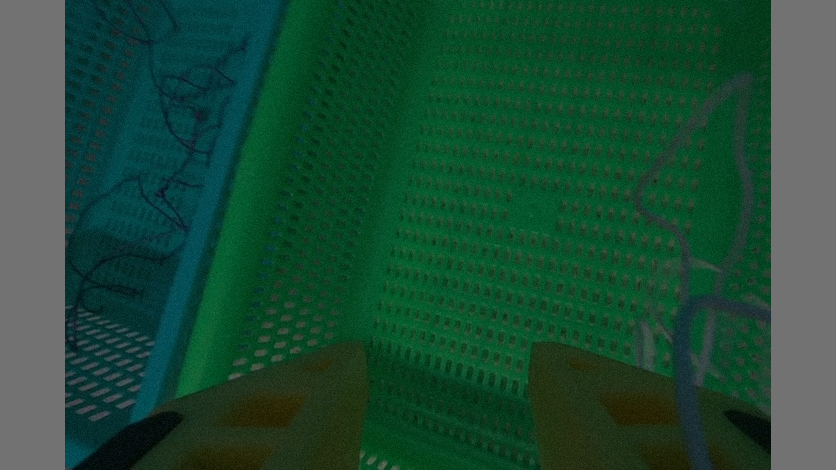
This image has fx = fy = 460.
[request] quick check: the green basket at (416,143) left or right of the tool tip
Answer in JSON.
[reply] {"result": "left"}
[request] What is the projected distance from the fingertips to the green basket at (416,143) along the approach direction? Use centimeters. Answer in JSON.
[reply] {"result_cm": 22.0}
